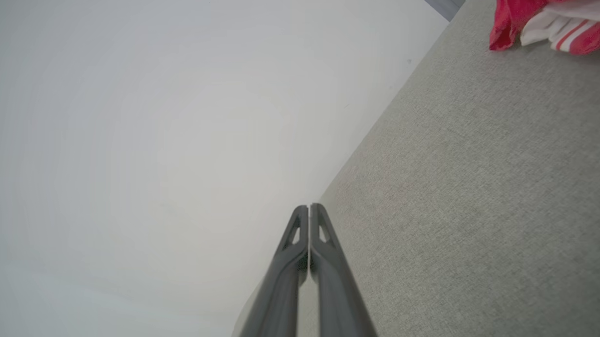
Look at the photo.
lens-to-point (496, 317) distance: 5.5 in
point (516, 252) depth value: 5.6 in
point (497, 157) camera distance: 7.0 in
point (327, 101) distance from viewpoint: 22.8 in
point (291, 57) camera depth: 21.1 in
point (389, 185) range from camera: 11.0 in
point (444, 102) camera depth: 10.3 in
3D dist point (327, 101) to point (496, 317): 20.0 in
